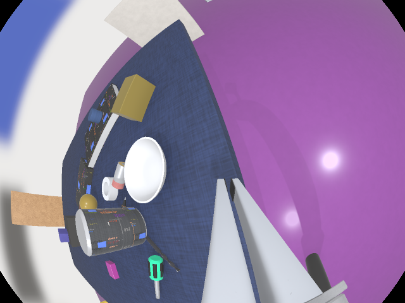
Of the two, the bowl at (145,170) and pixel (125,129), which one is farther back? Tell me briefly. -> The farther one is pixel (125,129).
Roughly how much farther back than the battery at (119,176) is pixel (172,9) (centimetres)? Round it. Tell me briefly. -> Pixel (172,9) is farther by 67cm.
The block at (133,98) closer than 40cm to the lens? (Y/N) -> Y
Does the can at (109,229) sit beyond the 30cm mark from the camera? (Y/N) -> N
Between the can at (109,229) and the battery at (119,176), how far is it (centimetres)? Round it. Tell me briefly. -> Close to 11cm.
In terms of distance to the camera, which is greater: the screwdriver at (155,271) or the ball at (88,202)? Tell me briefly. -> It's the ball.
Report the depth value at pixel (214,91). Measure in centimetres. Round it. Tell me briefly. -> It's about 106cm away.
how far behind pixel (244,111), depth-wise, is pixel (213,30) (centimetres)? Round it. Tell me briefly. -> Estimated 31cm.
